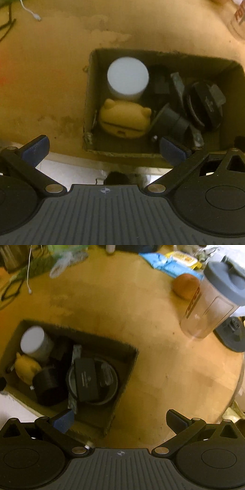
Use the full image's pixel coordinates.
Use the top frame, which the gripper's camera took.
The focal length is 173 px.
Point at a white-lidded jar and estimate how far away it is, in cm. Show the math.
Pixel: (127, 77)
Endpoints: (122, 99), (132, 57)
Size in pixels = √((132 − 122)² + (99 − 57)²) = 43 px
Physical size ≈ 5.7 cm
Depth = focal length × physical size / size in pixels = 173 × 5.7 / 43 = 22.9 cm
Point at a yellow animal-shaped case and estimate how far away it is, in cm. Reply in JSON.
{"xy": [125, 121], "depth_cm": 21.2}
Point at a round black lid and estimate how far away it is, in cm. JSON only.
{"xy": [204, 102], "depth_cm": 21.1}
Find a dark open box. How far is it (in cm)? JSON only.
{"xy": [243, 91], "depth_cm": 19.6}
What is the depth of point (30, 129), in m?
0.267
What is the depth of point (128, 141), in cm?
24.9
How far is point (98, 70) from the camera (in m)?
0.247
